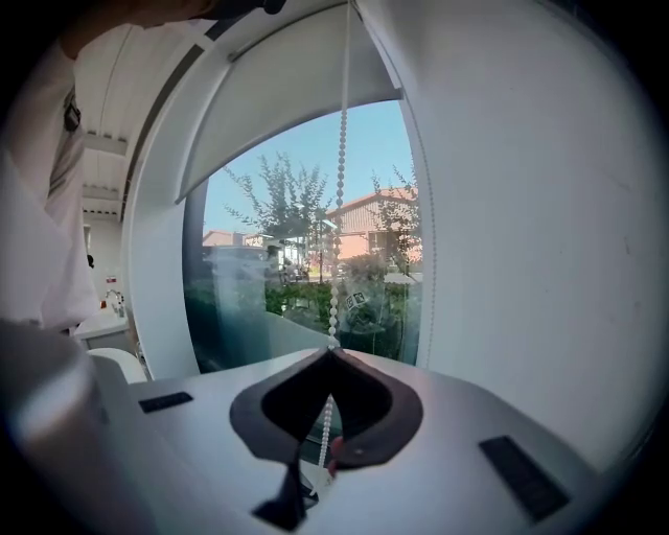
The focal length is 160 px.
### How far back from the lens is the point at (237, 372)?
66 mm

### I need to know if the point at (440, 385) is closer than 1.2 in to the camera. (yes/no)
no

